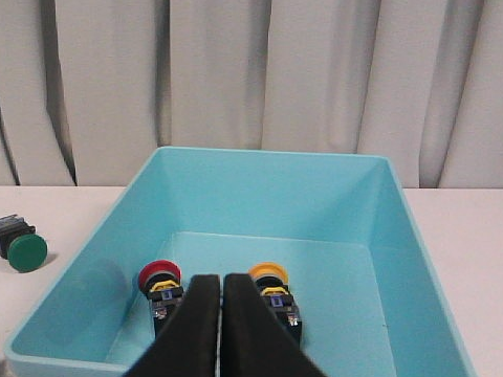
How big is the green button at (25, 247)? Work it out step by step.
Real span ≈ 3.7 cm
Edges: (21, 235), (33, 269)
Span in the image = sqrt((33 - 21)^2 + (269 - 235)^2) = 36 px
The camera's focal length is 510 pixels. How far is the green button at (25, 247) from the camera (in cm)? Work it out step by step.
Distance from the camera = focal length * real span / span in the image = 510 * 3.7 / 36 = 52.4 cm
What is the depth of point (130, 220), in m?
0.45
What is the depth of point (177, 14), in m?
0.58
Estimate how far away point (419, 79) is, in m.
0.59
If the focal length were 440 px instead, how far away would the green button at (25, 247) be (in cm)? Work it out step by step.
Distance from the camera = focal length * real span / span in the image = 440 * 3.7 / 36 = 45.2 cm
